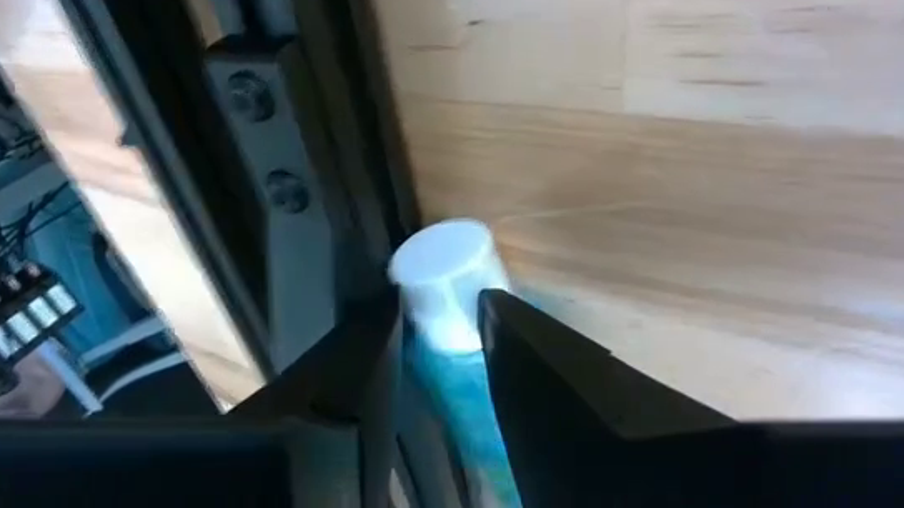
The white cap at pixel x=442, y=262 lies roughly 0.4 in from the fingertips.
